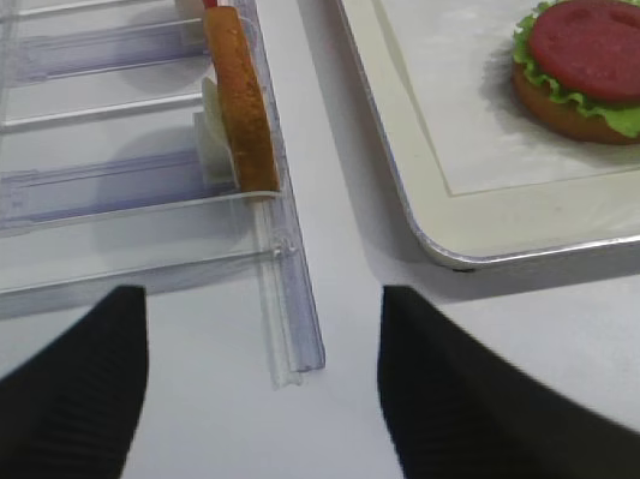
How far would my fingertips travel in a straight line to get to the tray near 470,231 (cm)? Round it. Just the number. 22
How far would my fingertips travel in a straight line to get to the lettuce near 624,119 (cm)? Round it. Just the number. 28
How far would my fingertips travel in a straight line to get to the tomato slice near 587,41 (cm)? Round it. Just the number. 31
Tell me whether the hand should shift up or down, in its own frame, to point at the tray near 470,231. down
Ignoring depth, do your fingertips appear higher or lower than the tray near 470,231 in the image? lower
